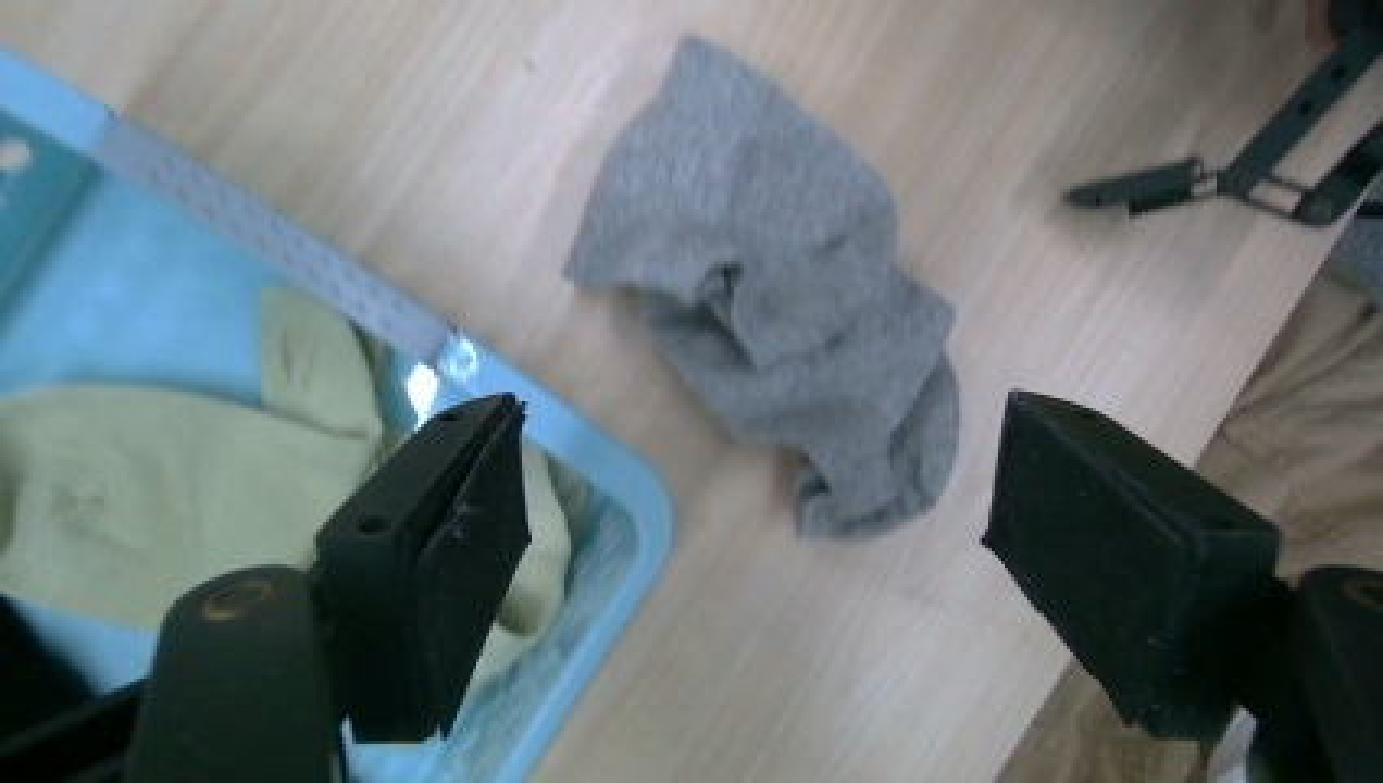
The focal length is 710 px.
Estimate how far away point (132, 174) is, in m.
0.143
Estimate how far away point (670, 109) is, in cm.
23.4
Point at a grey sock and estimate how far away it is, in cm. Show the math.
Location: (742, 220)
Edge pixels: (632, 125), (946, 470)
Apparent size = √((946 − 632)² + (470 − 125)²) = 466 px
Real size ≈ 15.4 cm
Depth = focal length × real size ÷ apparent size = 710 × 15.4 ÷ 466 = 23.5 cm
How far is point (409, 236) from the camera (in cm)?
22.9
